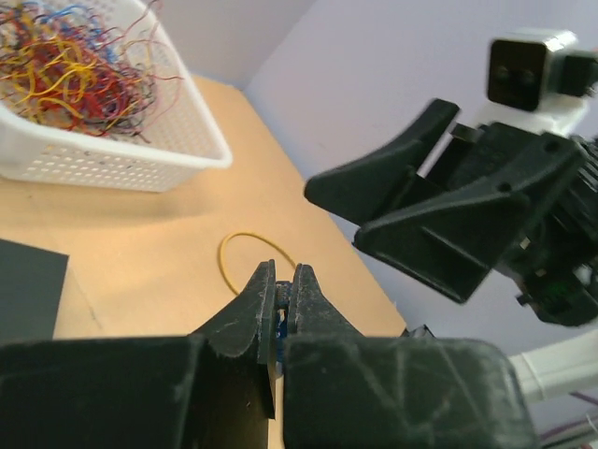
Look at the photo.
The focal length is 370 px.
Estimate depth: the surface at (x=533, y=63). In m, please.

0.211

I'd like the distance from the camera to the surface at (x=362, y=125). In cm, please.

82.6

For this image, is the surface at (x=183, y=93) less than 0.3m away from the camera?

No

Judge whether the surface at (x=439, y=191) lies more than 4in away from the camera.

Yes

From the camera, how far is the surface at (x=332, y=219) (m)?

0.860

